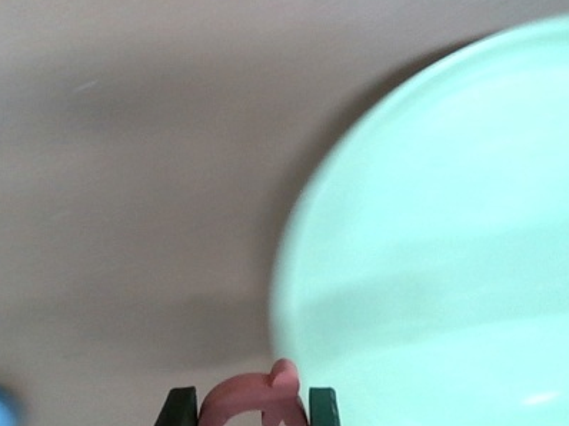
Query: What's the camera depth reading for the point at x=356, y=272? Roughly is fine.
Result: 0.21 metres
Query: What's the camera depth reading for the point at x=482, y=425? Roughly is fine.
Result: 0.24 metres
Query: What's the camera depth reading for the point at x=160, y=368? Roughly is fine.
Result: 0.24 metres
Query: What's the camera depth reading for the point at x=193, y=156? Roughly is fine.
Result: 0.21 metres
Query: What's the camera depth reading for the point at x=262, y=289? Roughly is fine.
Result: 0.23 metres
Query: What's the camera depth reading for the point at x=32, y=126? Roughly is fine.
Result: 0.21 metres
Query: distance camera the point at x=260, y=2
Roughly is fine.
Result: 0.19 metres
